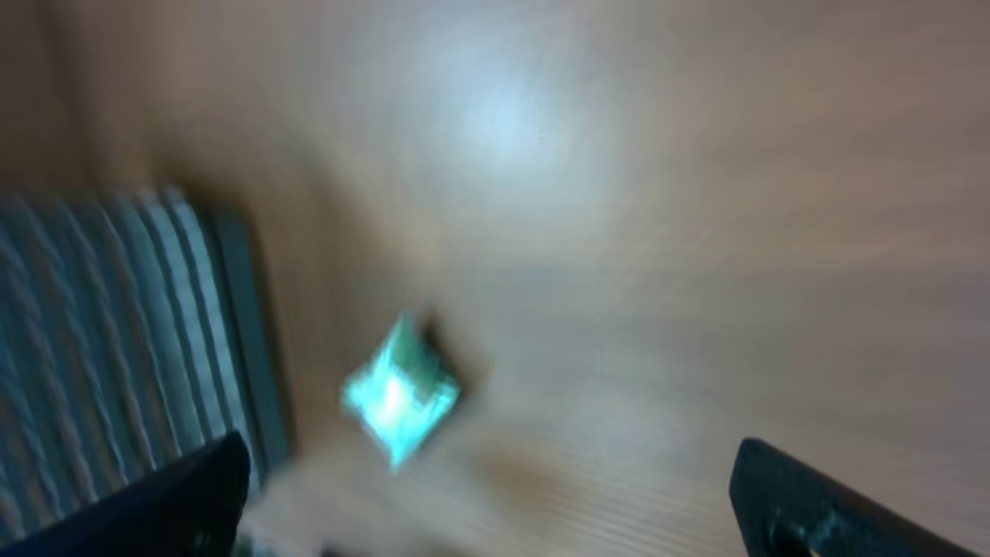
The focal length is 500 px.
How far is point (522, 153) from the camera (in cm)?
31.2
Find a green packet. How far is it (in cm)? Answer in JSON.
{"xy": [399, 393], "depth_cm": 38.4}
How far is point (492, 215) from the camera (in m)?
0.335
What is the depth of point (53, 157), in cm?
70.8
